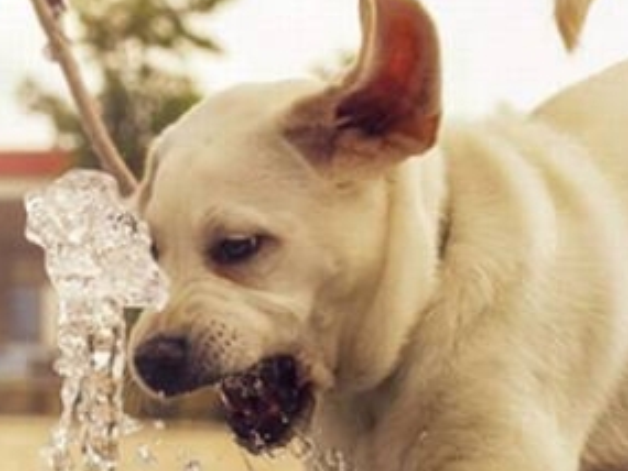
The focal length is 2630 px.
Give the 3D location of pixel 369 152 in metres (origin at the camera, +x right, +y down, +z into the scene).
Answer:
(0.07, -0.10, 3.31)

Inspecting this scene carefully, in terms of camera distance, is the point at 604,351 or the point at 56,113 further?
the point at 56,113

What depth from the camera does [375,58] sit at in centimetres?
329

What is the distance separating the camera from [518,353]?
11.3ft

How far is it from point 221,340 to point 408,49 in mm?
443

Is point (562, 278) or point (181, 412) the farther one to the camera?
point (181, 412)

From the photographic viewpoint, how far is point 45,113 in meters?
32.7

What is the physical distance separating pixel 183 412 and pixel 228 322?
1866cm

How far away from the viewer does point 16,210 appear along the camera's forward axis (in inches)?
1353

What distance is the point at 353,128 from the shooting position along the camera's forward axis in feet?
10.8

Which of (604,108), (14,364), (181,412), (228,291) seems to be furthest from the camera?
(14,364)

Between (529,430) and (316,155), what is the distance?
463 mm

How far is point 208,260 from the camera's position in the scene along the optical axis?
127 inches

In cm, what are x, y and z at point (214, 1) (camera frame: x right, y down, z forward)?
(-126, -297, 3335)

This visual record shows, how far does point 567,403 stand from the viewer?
351cm

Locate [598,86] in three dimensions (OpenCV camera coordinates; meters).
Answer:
(0.44, -0.23, 4.05)

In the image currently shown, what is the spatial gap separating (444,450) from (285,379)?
23 cm

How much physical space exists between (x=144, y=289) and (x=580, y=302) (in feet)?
2.14

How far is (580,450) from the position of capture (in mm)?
3586

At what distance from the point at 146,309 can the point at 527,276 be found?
0.56 m

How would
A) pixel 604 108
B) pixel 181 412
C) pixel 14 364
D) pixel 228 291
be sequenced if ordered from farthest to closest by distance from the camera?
pixel 14 364, pixel 181 412, pixel 604 108, pixel 228 291

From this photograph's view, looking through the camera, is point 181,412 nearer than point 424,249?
No

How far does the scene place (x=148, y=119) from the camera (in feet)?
107
